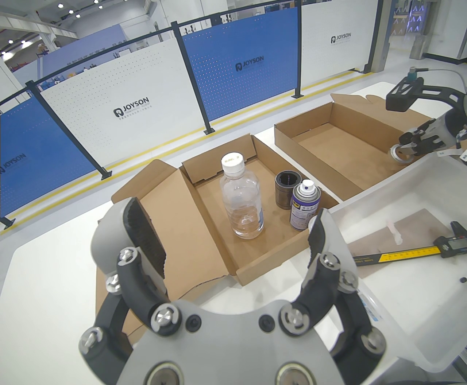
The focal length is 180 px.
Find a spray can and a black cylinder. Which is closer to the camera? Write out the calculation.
Spray can: at (305, 197), depth ~ 27.9 cm
Black cylinder: at (286, 179), depth ~ 36.4 cm
Depths: 27.9 < 36.4
Closer: spray can
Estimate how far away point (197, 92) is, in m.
2.087
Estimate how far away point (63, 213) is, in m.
1.964
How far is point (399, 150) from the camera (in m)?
0.356
